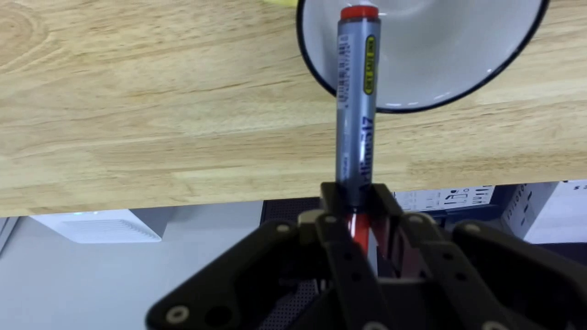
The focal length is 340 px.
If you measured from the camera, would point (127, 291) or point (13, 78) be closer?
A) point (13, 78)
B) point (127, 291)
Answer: A
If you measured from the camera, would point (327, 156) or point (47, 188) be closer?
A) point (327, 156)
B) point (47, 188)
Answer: A
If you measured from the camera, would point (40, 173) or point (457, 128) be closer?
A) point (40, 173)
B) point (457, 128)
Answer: B
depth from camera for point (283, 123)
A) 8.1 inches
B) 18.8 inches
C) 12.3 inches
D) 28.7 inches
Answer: C
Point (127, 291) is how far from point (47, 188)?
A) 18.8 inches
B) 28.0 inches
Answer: B
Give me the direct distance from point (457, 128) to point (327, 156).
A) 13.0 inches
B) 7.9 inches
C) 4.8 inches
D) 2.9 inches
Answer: C
